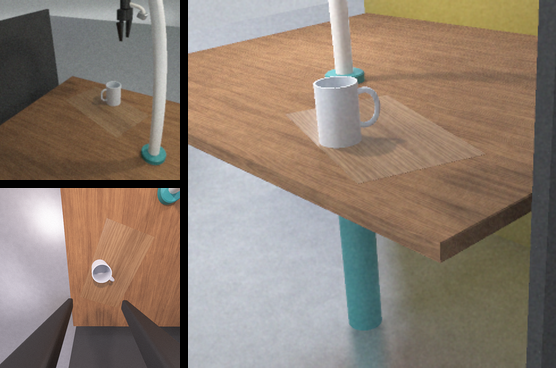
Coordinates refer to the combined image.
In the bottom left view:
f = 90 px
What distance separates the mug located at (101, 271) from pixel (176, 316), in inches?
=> 21.0 inches
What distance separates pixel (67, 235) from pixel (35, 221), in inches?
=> 33.3 inches
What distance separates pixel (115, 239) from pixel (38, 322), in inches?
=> 64.5 inches
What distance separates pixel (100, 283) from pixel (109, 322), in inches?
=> 10.5 inches
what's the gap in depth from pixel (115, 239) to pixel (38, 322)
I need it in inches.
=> 40.7 inches
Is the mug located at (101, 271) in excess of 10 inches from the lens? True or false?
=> True
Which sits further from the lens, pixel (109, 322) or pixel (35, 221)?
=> Pixel (35, 221)
